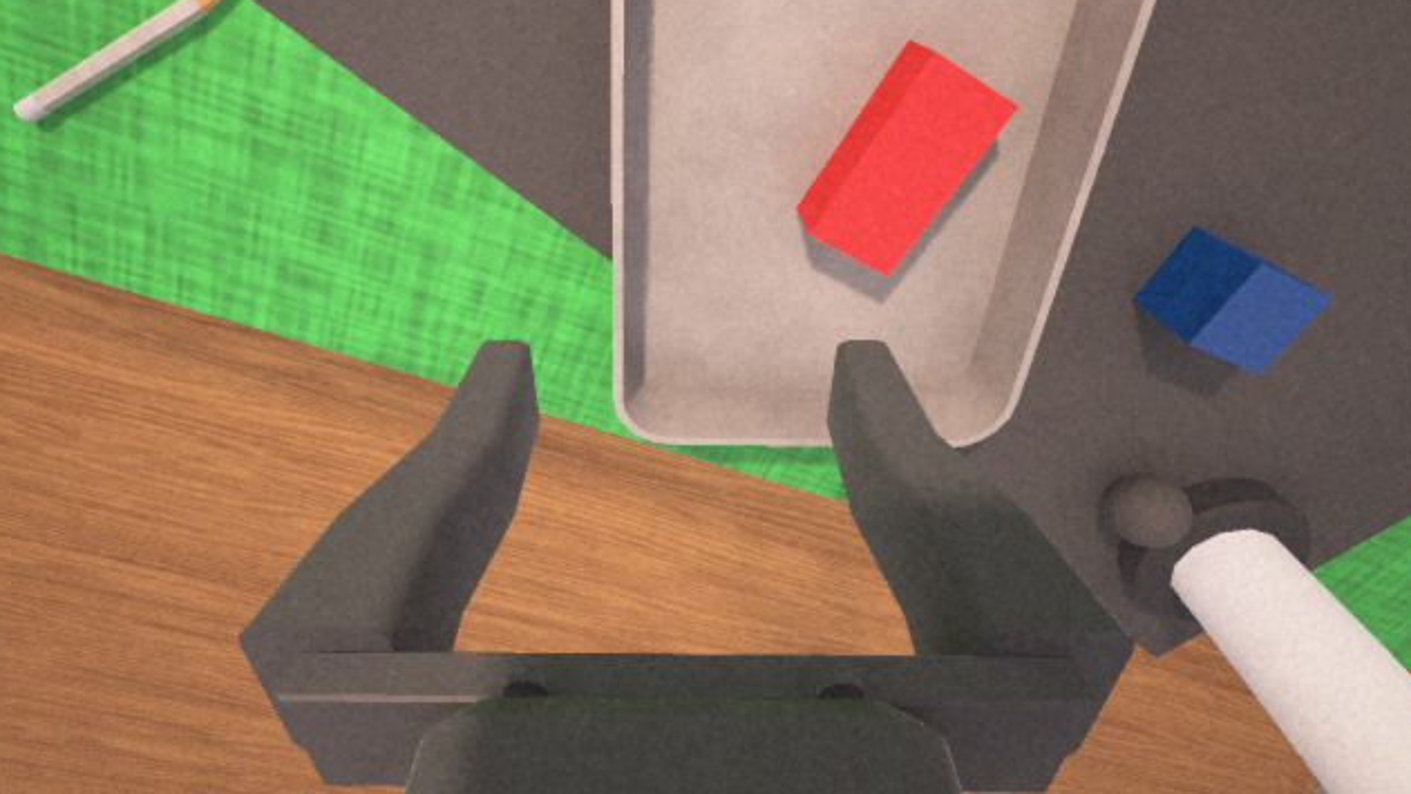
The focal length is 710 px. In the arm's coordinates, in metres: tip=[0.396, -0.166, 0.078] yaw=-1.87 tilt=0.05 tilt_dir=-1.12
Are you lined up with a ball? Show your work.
Ball: at (1148, 511)
Where the gripper would land: (667, 159)
Error right in the picture ≈ 0.228 m
Error up in the picture ≈ -0.167 m
Picture right, in the arm's axes = (cos(yaw), sin(yaw)) = (cos(-1.87), sin(-1.87)) = (-0.295, -0.956)
Picture up, in the arm's axes = (-sin(yaw), cos(yaw)) = (0.956, -0.295)
Move = error right × picture right + error up × picture up = 0.228 × (-0.295, -0.956) + (-0.167) × (0.956, -0.295) = (-0.227, -0.169) m
New position = tip + move = (0.396, -0.166) + (-0.227, -0.169) = (0.169, -0.335) m
Distance to move = √((-0.227)² + (-0.169)²) = 0.283 m
Lined up (within 0.02 m)? 0.283 ≥ 0.02, so no
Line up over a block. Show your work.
Block: at (902, 157)
Where the gripper would land: (667, 159)
Error right in the picture ≈ 0.082 m
Error up in the picture ≈ 0.008 m
Picture right, in the arm's axes = (cos(yaw), sin(yaw)) = (cos(-1.87), sin(-1.87)) = (-0.295, -0.956)
Picture up, in the arm's axes = (-sin(yaw), cos(yaw)) = (0.956, -0.295)
Move = error right × picture right + error up × picture up = 0.082 × (-0.295, -0.956) + 0.008 × (0.956, -0.295) = (-0.017, -0.081) m
New position = tip + move = (0.396, -0.166) + (-0.017, -0.081) = (0.379, -0.247) m
Distance to move = √((-0.017)² + (-0.081)²) = 0.083 m
Lined up to begin with (within 0.02 m)? 0.083 ≥ 0.02, so no
